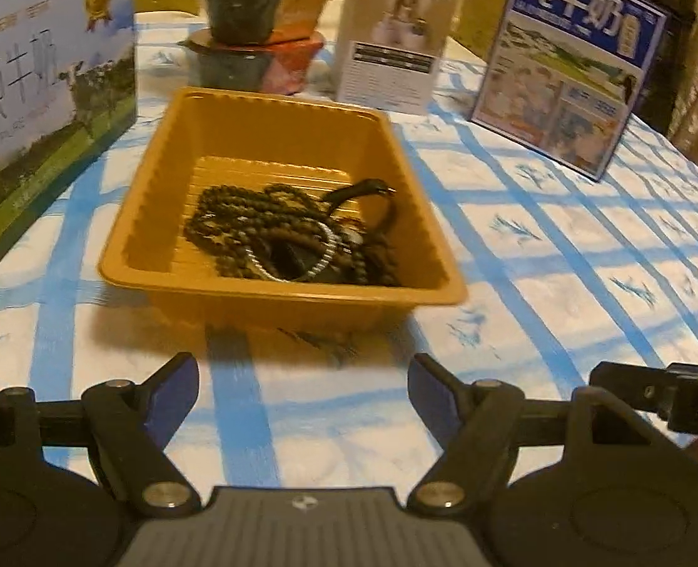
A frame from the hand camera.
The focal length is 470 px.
Determine whether point column 360, row 166 or point column 449, row 102 is closer to the camera. Tell me briefly.
Closer: point column 360, row 166
How far away from the viewer does point column 304, row 512 sit, in centimetres? Tell me briefly.
Its depth is about 5.8 cm.
Estimate the real-world distance between point column 483, row 471 and point column 225, row 353. (in centimetres) Tell me briefly.
They're about 23.2 cm apart.
What is the true 3D distance from point column 115, row 116 to point column 449, row 102, in centimetres? Tell me briefly.
approx 50.3 cm
Roughly how far is point column 360, row 166 from point column 433, row 13 in the actual scene, in centimetres? Tell me briefly.
That's roughly 25.8 cm.
How far back from the lens is point column 225, row 353, in centimetres? Tell me briefly.
Its depth is about 27.9 cm.
Is point column 115, row 116 further back in the scene than point column 483, row 471?
yes
